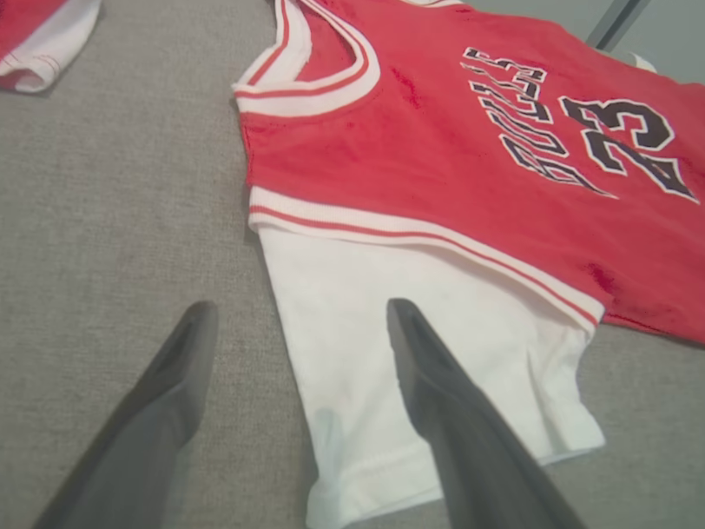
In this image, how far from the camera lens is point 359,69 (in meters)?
0.25

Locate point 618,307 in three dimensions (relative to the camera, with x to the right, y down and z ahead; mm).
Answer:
(126, 21, 212)

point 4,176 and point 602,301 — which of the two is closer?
point 4,176

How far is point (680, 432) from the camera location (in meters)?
0.20

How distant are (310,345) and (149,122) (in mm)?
129

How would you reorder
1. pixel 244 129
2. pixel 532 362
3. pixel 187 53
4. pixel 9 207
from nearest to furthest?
pixel 9 207, pixel 532 362, pixel 244 129, pixel 187 53

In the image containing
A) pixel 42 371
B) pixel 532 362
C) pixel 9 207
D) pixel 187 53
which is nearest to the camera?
pixel 42 371

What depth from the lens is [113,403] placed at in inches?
5.08

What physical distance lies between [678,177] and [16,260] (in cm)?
37.7

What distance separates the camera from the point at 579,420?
0.17 m

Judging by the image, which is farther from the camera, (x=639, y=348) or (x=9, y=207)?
(x=639, y=348)

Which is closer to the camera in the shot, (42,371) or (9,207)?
(42,371)

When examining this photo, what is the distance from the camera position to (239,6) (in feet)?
0.94

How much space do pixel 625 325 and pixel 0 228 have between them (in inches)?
10.75

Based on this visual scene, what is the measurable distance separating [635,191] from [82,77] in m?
0.31

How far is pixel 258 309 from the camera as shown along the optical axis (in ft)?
0.53

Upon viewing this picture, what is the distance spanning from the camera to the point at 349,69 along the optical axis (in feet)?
0.80

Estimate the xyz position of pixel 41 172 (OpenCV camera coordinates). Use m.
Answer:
(-0.126, -0.038, 0.161)

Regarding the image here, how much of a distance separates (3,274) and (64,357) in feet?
0.13

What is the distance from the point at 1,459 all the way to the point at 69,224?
3.30 inches

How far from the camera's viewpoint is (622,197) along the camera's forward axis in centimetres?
26.3

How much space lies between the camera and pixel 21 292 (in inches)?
5.32

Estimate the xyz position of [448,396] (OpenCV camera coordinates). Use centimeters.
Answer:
(1.7, 2.4, 7.7)
